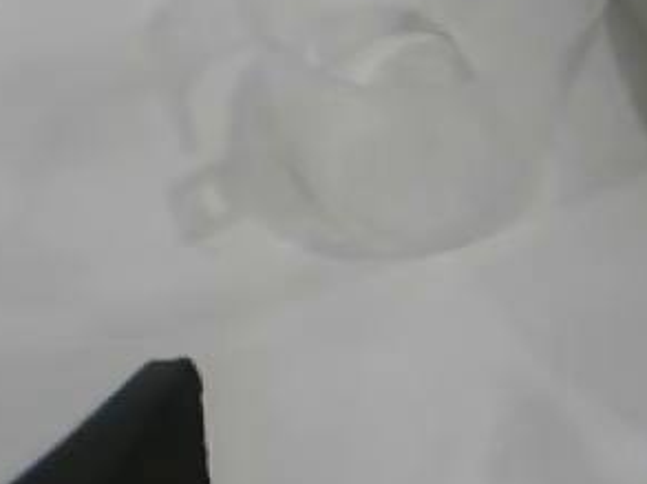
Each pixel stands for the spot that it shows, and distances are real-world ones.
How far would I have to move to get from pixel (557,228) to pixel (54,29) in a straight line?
It's about 134mm.
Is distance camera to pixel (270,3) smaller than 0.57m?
yes
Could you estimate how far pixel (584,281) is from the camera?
Its depth is about 257mm.
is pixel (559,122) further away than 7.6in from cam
yes
